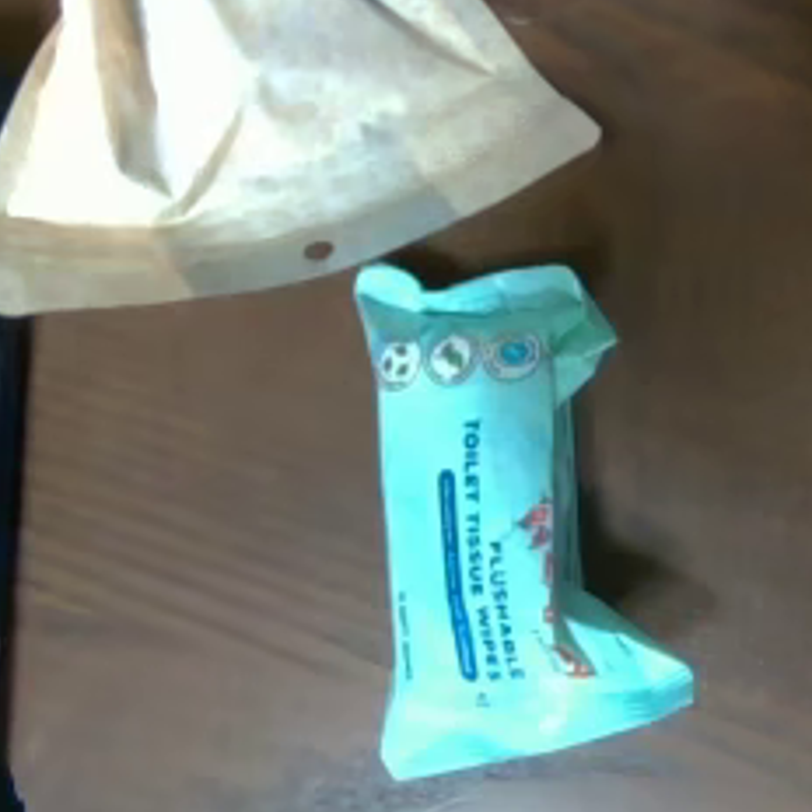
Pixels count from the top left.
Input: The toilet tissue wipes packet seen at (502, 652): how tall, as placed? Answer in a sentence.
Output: It's 2.0 inches tall.
